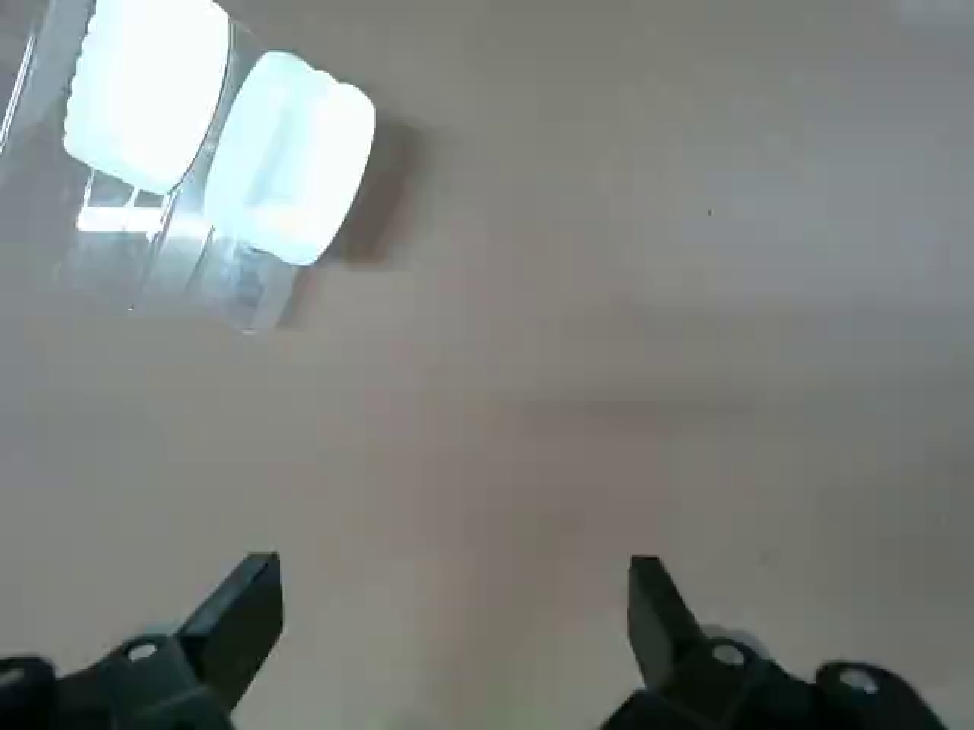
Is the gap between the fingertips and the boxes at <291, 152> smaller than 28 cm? No
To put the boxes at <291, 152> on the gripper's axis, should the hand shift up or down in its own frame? Up
